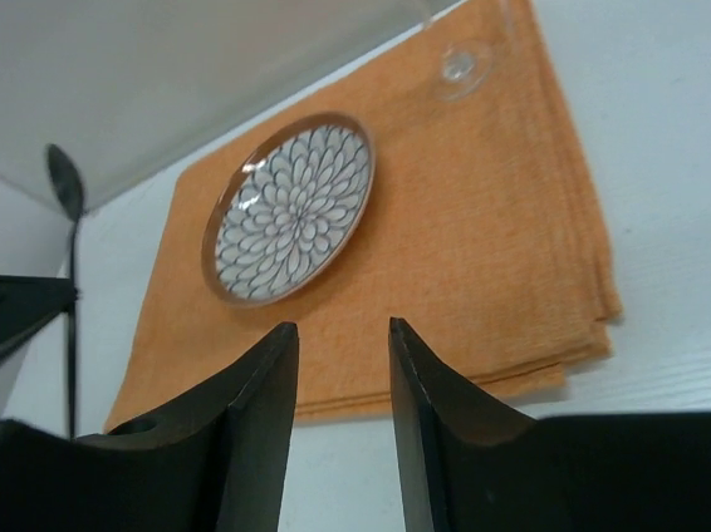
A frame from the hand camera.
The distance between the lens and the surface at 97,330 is 25.3 inches.
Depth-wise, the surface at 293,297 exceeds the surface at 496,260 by 4.0 inches.
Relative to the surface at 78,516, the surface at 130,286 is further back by 23.7 inches.
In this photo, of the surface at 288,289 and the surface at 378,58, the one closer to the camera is the surface at 288,289.
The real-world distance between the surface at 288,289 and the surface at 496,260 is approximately 6.7 inches.
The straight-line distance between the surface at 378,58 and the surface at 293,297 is 10.7 inches.
